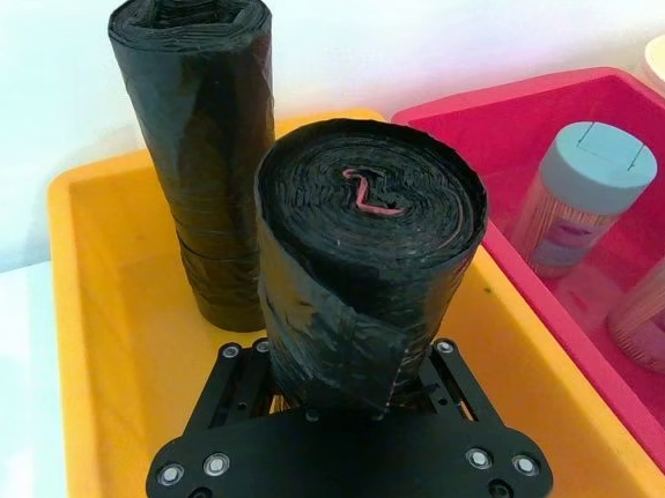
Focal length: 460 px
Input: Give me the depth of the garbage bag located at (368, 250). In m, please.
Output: Approx. 0.087 meters
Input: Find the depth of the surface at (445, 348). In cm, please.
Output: Approx. 14.4 centimeters
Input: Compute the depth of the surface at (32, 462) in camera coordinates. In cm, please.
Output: Approx. 20.3 centimeters
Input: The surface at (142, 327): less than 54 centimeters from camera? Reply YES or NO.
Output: YES
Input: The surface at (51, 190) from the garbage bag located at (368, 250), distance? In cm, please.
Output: Approx. 19.1 centimeters
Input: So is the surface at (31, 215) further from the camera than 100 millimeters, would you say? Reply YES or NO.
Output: YES
